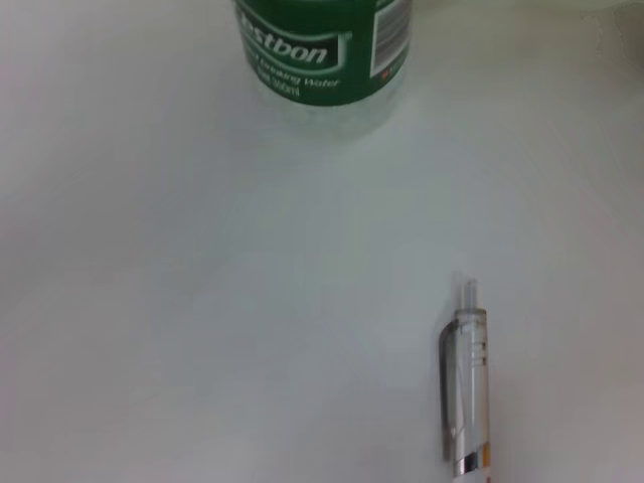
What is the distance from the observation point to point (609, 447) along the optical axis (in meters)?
0.199

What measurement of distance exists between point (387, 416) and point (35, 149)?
167 mm

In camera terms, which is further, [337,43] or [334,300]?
[334,300]

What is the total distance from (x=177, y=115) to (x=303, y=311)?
0.095 metres

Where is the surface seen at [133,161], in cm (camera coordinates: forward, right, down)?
(23.7, -7.6, -3.2)

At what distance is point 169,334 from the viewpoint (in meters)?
0.215

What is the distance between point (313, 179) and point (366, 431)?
9.4cm

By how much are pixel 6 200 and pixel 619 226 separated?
0.228 metres

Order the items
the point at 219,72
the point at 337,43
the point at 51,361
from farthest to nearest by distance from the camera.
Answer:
the point at 219,72, the point at 51,361, the point at 337,43

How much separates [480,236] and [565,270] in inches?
1.23

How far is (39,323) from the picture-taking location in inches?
8.56

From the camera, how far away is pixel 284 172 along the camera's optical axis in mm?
234

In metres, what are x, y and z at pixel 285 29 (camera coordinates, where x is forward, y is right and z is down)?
(0.177, -0.013, -0.062)

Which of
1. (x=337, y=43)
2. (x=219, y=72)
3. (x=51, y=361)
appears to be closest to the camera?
(x=337, y=43)

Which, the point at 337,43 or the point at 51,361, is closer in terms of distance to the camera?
the point at 337,43

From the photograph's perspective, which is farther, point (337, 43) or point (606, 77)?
point (606, 77)

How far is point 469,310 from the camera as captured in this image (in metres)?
0.215

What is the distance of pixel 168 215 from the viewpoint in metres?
0.229

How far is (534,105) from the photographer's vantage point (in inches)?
9.47

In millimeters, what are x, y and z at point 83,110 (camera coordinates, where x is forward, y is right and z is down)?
(245, -98, -53)

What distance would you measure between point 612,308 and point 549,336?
25 millimetres

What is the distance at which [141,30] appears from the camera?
256mm

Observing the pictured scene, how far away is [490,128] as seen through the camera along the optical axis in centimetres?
23.8
